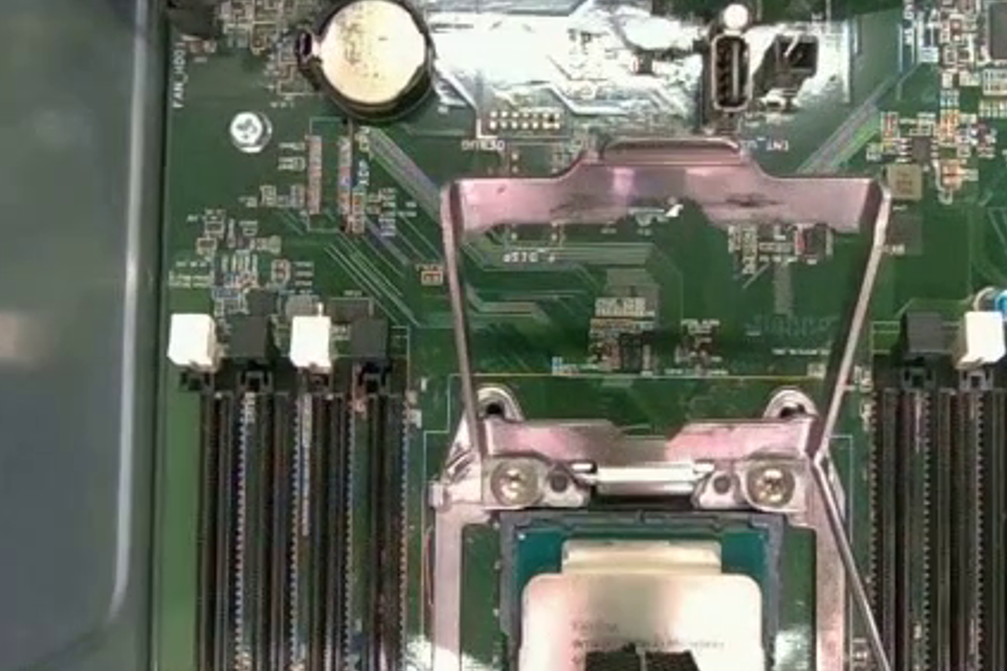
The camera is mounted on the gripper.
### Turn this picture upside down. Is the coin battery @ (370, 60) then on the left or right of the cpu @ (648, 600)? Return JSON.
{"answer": "right"}

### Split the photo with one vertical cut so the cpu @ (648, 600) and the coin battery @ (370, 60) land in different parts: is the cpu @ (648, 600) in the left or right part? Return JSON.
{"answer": "right"}

